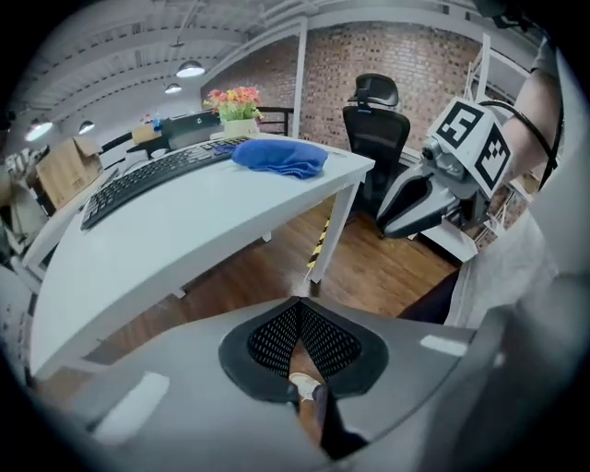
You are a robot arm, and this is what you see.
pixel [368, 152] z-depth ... 825 millimetres
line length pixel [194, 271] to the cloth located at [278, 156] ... 202 millimetres
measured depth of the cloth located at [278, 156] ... 210 millimetres
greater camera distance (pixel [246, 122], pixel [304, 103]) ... pixel [304, 103]
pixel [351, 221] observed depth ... 1317 millimetres
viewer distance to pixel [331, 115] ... 1612 millimetres
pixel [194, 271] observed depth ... 109 millimetres
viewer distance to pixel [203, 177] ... 198 millimetres
